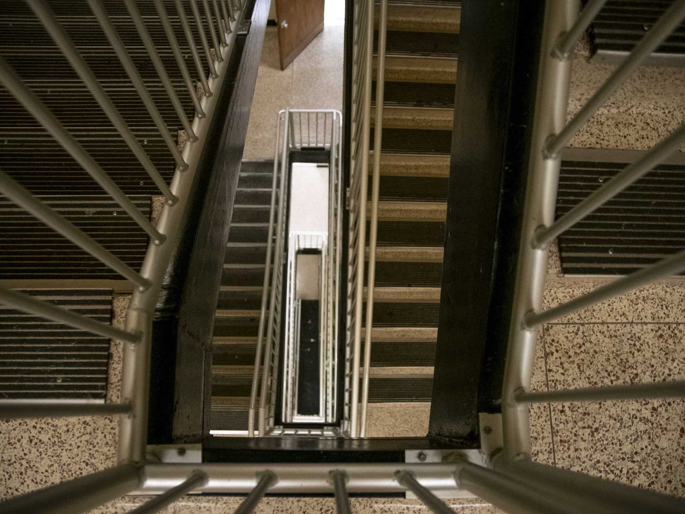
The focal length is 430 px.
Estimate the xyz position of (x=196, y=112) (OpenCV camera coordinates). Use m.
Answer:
(-0.47, -0.47, 1.40)

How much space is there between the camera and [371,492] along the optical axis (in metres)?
1.06

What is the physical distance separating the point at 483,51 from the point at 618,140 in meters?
0.85

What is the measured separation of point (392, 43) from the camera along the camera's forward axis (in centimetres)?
314

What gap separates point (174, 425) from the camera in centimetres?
100

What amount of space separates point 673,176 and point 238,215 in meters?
4.99

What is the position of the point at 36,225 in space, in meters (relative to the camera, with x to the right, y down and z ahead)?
(-1.05, -0.11, 1.47)

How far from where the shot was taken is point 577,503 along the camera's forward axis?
56 cm

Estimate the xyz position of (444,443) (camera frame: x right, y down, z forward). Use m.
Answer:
(0.25, 0.45, 1.06)

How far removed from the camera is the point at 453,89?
3192mm

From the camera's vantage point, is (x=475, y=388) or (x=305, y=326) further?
(x=305, y=326)

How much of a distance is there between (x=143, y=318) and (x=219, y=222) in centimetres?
73

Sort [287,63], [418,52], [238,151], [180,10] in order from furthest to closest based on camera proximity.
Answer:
[287,63] → [418,52] → [238,151] → [180,10]

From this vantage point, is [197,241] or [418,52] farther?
[418,52]

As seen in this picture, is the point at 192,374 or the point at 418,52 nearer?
the point at 192,374

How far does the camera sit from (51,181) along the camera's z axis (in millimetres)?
1586

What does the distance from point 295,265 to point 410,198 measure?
4762 mm

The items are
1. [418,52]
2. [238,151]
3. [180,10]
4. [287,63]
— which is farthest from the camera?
[287,63]

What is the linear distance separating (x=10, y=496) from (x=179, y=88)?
5.28 feet

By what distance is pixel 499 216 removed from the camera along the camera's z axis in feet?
3.40

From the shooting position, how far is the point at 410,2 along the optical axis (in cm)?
321

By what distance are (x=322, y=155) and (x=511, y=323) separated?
5899 millimetres

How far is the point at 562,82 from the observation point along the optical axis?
2.89 ft
